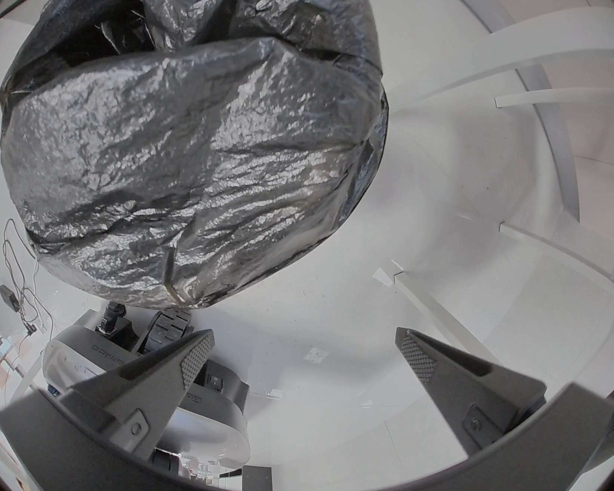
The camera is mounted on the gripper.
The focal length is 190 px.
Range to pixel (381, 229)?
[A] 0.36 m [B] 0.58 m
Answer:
[A] 0.36 m
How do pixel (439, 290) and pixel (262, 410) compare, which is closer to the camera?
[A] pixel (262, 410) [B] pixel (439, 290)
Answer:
[B] pixel (439, 290)
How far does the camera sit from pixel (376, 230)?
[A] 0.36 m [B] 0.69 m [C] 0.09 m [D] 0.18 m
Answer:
[A] 0.36 m
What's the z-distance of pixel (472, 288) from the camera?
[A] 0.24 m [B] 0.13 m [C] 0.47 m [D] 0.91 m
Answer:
[C] 0.47 m
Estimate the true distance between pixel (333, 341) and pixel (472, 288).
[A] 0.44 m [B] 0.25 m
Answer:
[A] 0.44 m
